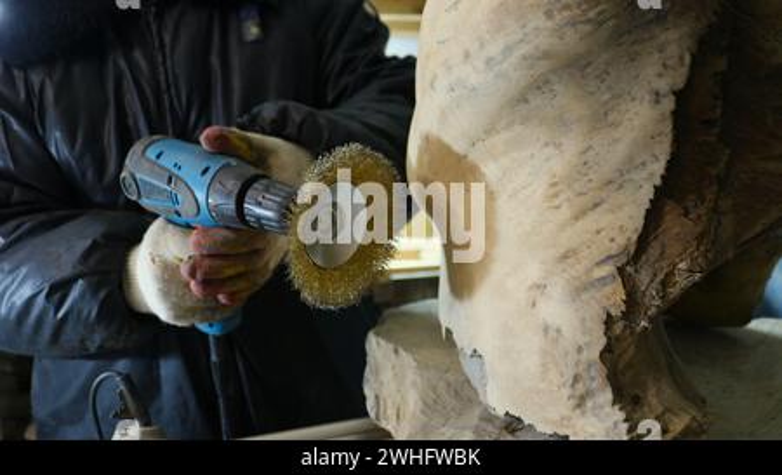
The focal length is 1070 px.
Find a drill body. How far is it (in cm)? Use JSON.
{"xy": [204, 194], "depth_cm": 83.3}
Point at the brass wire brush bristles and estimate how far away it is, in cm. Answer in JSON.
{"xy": [364, 256], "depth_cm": 83.5}
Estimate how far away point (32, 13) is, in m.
1.00
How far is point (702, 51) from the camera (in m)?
0.74
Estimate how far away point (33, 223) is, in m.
1.00
